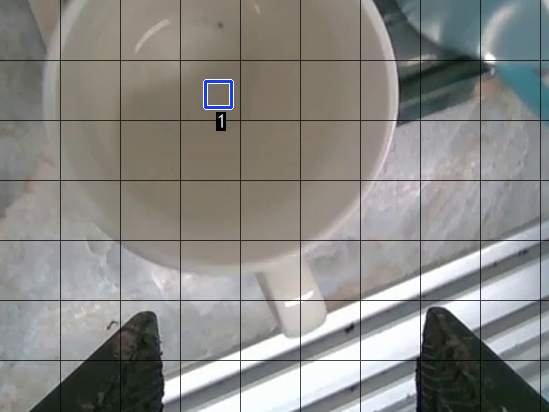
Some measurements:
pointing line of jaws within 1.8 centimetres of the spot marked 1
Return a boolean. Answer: False
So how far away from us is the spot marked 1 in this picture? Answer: It's 23.1 centimetres away.
